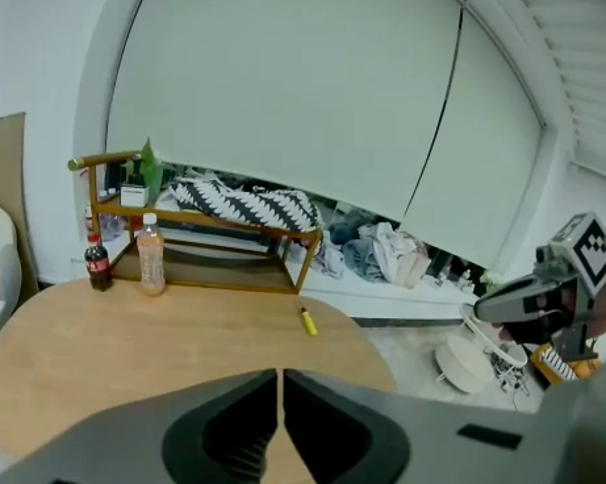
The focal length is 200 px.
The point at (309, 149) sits 982mm from the camera.
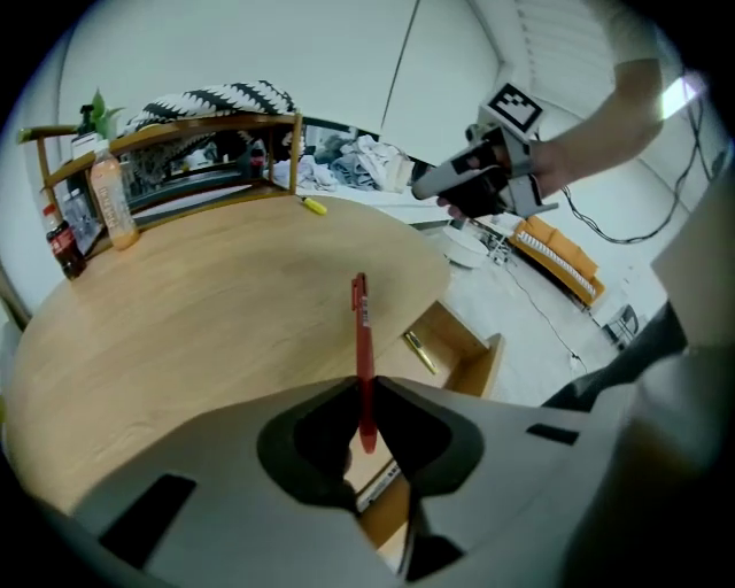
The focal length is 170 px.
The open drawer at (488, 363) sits 242mm from the camera.
